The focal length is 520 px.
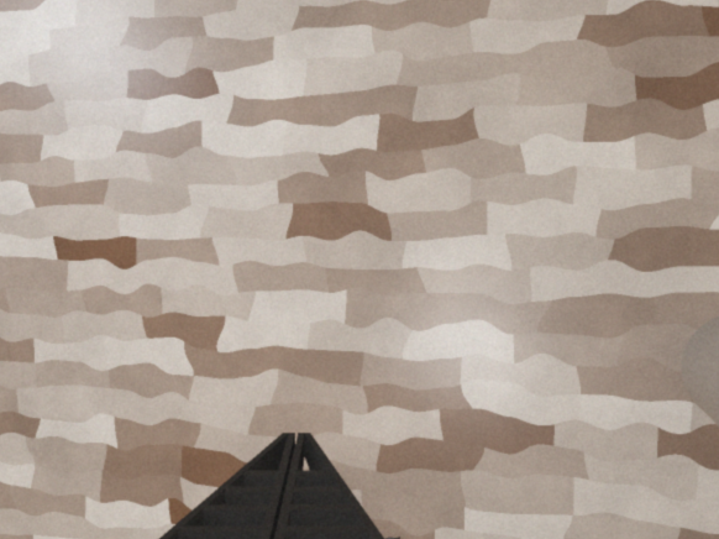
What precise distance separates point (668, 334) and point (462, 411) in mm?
116

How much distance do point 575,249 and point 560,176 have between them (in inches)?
1.60

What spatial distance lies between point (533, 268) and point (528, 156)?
2.45 inches

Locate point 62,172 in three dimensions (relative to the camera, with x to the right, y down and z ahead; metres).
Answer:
(-0.196, -0.064, 0.341)

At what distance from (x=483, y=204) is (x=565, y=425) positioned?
13.0cm

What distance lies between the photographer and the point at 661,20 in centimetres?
27.9

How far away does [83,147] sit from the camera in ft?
1.11

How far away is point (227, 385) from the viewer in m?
0.33

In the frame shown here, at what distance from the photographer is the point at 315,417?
316 mm

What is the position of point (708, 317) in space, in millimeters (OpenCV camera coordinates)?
(182, 25, 278)

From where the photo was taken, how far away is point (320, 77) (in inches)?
12.22

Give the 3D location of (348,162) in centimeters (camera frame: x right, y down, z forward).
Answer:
(-0.6, -6.3, 30.9)

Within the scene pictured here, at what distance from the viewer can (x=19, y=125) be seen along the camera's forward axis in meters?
0.35

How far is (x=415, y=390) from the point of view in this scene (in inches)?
12.02

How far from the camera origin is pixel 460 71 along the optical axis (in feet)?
0.97

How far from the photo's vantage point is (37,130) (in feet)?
1.13

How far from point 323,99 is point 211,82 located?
72 millimetres
